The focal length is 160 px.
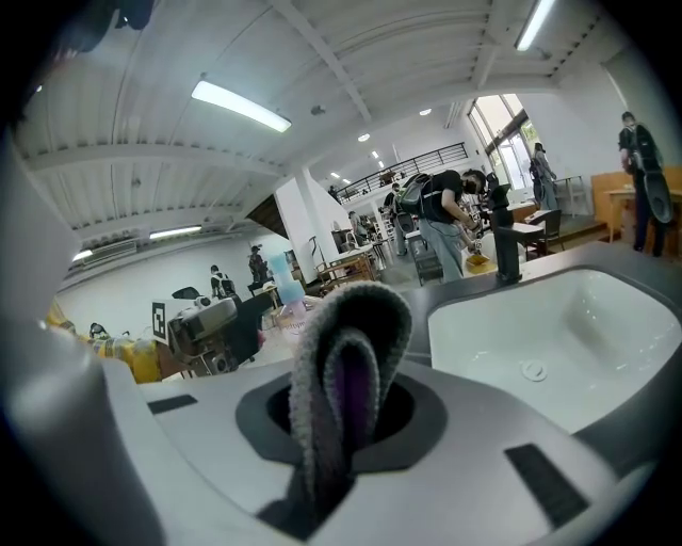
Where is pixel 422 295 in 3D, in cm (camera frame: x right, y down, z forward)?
(20.3, 5.7, 39.7)

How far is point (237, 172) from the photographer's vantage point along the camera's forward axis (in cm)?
217.2

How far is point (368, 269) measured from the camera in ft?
7.97

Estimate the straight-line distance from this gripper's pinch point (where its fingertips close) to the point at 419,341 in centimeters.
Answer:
20.1

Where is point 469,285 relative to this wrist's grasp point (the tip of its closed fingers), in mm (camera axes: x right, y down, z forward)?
(319, -26, 239)

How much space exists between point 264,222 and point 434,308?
5293 millimetres

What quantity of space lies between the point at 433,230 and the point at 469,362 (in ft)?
4.37

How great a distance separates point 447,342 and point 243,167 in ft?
10.62

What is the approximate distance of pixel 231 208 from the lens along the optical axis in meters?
3.45

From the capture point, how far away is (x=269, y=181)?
3.04 m

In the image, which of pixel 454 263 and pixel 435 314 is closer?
pixel 435 314

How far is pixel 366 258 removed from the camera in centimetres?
240.3

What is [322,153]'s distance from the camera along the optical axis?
8.180 feet

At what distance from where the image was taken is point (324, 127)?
6.984ft

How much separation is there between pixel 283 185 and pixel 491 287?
3965 millimetres

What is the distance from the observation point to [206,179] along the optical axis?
207.8 cm

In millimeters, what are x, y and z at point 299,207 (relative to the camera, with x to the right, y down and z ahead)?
(-1140, -1690, 3809)

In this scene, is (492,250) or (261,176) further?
(261,176)

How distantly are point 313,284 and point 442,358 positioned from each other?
146.74 inches

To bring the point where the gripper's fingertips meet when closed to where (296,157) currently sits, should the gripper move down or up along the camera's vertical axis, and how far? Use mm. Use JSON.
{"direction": "up", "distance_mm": 2342}

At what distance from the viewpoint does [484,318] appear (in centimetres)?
23.2

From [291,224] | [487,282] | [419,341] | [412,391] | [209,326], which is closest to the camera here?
[412,391]

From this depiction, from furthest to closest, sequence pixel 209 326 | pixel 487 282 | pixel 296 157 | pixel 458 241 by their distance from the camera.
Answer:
pixel 296 157 > pixel 458 241 > pixel 487 282 > pixel 209 326

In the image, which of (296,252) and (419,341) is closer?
(419,341)

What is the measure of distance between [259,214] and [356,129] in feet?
11.39

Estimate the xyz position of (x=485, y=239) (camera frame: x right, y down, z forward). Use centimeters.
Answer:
(165.4, -41.2, 152.2)

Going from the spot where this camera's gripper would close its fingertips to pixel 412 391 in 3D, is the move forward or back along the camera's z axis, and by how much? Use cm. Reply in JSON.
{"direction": "back", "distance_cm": 4.2}
